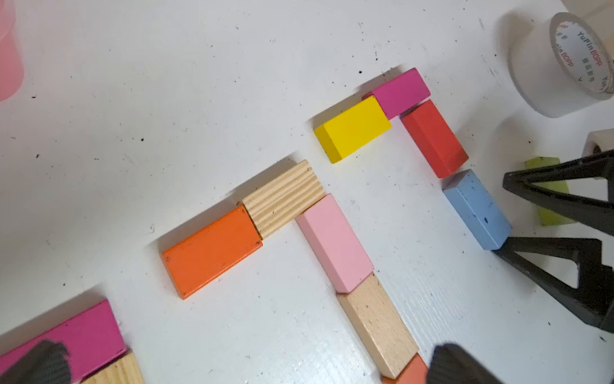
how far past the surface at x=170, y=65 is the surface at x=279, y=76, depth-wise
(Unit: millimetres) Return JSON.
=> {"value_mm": 42}
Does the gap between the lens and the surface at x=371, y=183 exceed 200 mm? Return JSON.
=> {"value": true}
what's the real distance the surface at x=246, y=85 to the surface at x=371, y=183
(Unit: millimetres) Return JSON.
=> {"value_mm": 127}
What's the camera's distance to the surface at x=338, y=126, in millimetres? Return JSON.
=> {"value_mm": 298}
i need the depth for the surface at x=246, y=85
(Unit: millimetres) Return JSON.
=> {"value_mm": 284}
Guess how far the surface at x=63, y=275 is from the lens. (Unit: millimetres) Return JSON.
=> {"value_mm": 205}
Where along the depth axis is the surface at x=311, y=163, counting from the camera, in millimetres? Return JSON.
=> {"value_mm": 297}
